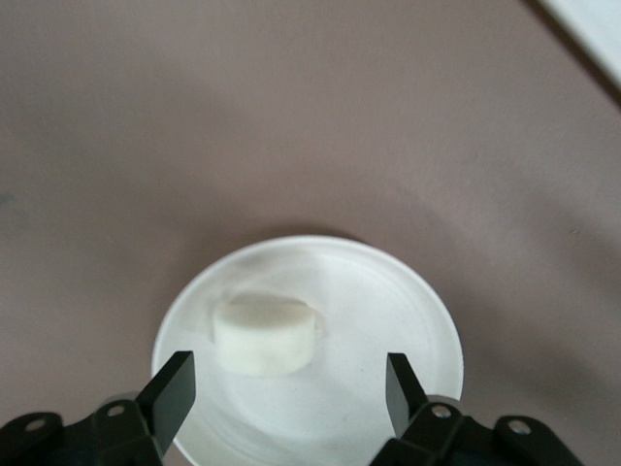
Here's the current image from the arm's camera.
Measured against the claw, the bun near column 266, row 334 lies left.
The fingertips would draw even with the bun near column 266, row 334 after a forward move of 6.6cm.
